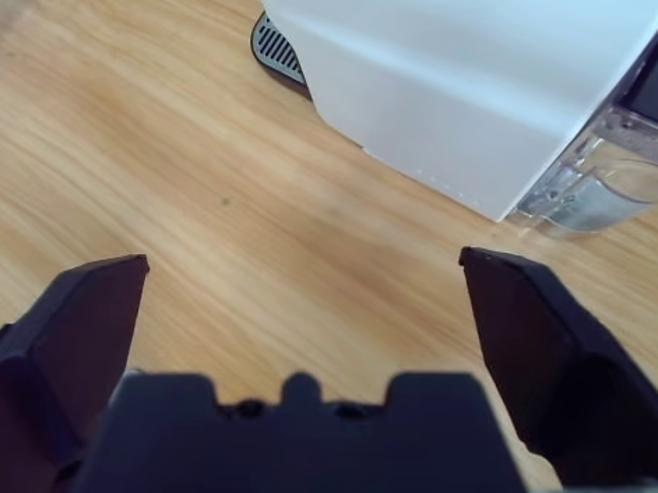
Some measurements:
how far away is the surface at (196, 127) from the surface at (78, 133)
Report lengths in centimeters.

~13 cm

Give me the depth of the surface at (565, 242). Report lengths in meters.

~0.32 m

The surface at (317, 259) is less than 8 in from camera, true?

no

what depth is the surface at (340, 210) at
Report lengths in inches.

~14 in

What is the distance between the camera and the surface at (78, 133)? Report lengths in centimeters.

~42 cm

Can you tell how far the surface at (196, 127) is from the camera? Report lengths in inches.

~16 in

